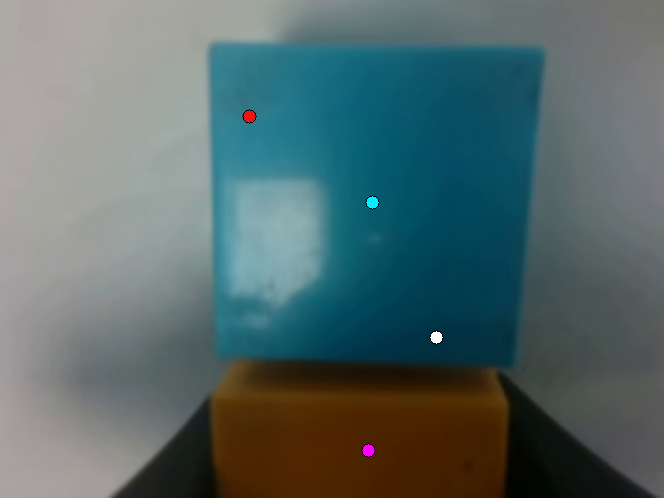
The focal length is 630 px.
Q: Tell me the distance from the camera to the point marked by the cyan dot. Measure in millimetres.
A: 86
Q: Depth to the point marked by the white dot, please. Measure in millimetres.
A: 89
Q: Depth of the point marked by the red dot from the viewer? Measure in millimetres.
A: 84
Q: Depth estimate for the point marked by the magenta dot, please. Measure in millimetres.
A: 96
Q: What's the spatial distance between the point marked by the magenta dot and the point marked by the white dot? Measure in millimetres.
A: 21
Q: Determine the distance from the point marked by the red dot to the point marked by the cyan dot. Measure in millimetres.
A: 20
